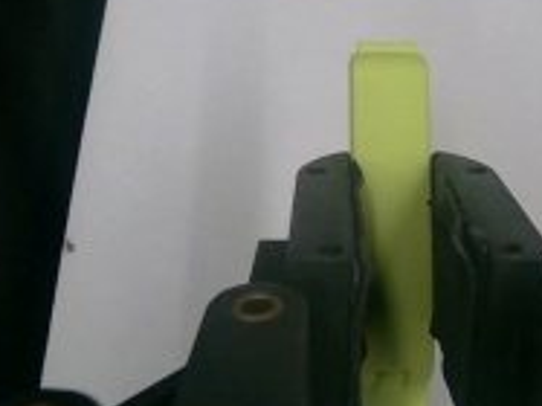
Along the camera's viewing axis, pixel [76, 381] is 0.166 metres out.
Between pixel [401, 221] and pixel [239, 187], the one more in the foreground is pixel [401, 221].
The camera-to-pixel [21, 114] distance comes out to 0.255 metres.
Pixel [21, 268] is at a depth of 0.237 metres.
